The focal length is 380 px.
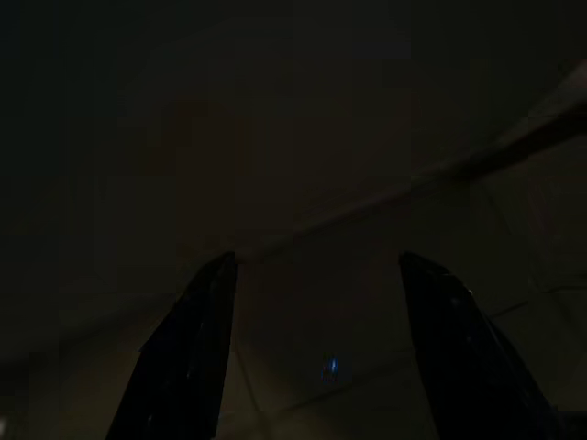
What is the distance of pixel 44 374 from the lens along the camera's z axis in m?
0.779

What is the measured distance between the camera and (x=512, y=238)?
78.0 cm

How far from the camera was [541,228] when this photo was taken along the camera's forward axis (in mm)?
783

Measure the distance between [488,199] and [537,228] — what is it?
11.6cm

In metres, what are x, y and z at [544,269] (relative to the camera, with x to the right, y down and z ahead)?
(0.510, 0.103, 0.760)

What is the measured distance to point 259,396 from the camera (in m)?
0.662

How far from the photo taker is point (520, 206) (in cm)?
79.7

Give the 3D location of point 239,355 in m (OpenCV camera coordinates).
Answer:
(-0.105, 0.255, 0.698)

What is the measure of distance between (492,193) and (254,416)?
658mm

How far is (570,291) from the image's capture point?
0.746 metres

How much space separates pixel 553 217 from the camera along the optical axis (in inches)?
31.05

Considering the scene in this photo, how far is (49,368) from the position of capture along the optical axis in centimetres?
78.1

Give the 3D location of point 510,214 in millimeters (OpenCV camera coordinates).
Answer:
(458, -9, 793)

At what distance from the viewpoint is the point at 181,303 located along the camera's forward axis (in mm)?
85
